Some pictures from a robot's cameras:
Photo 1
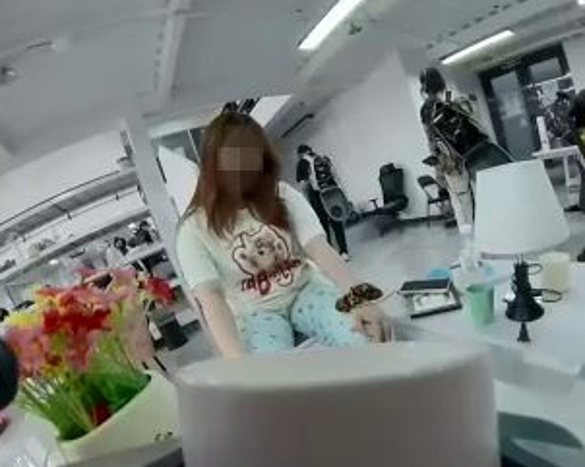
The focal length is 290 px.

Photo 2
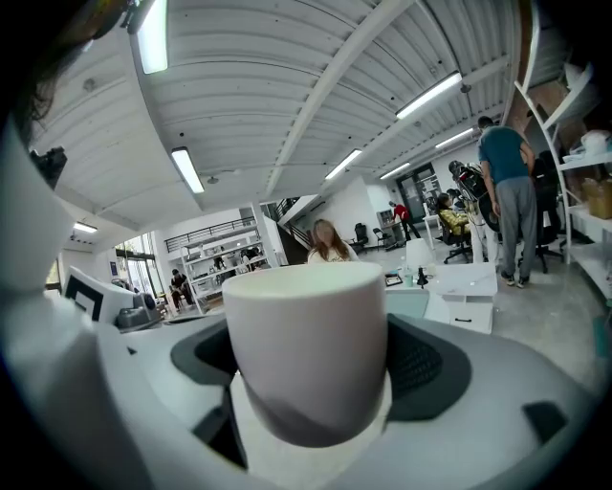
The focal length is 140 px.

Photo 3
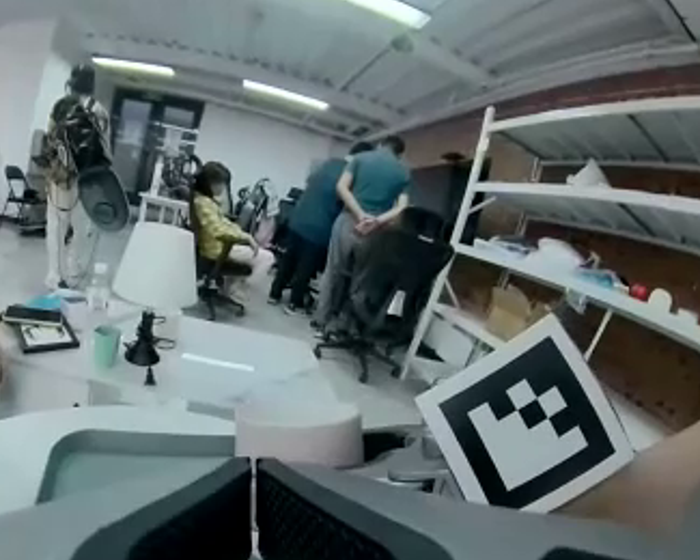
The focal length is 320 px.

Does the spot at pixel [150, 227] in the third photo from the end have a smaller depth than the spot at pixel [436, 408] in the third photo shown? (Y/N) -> N
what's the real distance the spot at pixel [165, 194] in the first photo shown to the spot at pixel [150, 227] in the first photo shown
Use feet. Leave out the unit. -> 1.4
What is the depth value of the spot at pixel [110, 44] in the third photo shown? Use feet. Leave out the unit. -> 10.9
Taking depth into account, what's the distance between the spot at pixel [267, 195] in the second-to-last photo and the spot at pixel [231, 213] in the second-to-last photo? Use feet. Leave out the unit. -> 6.8
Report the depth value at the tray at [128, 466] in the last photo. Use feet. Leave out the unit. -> 0.7
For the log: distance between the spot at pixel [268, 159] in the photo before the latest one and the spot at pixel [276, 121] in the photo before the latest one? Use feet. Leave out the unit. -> 3.2
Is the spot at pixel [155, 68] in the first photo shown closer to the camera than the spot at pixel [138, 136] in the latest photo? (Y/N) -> Y
